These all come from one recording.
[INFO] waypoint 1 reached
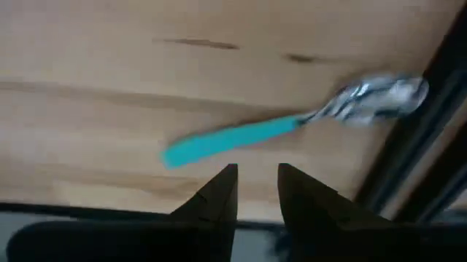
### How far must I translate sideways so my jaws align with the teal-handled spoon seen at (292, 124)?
right 3.5 cm

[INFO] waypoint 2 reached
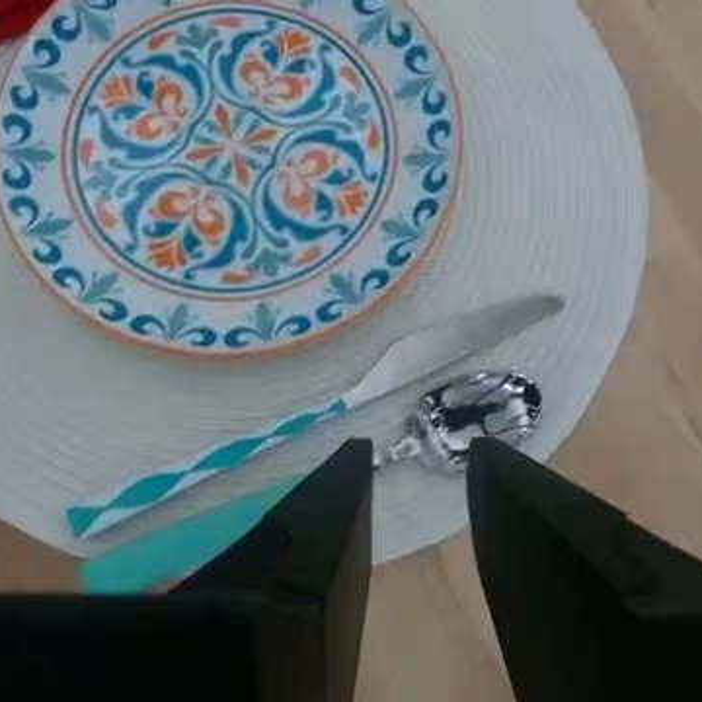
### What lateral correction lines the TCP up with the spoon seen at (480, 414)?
right 4.2 cm

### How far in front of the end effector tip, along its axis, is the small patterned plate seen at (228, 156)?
20.7 cm

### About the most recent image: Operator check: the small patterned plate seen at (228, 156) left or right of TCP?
left

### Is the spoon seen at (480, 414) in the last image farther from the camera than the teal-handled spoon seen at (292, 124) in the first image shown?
yes

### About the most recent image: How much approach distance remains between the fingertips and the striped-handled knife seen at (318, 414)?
14.3 cm

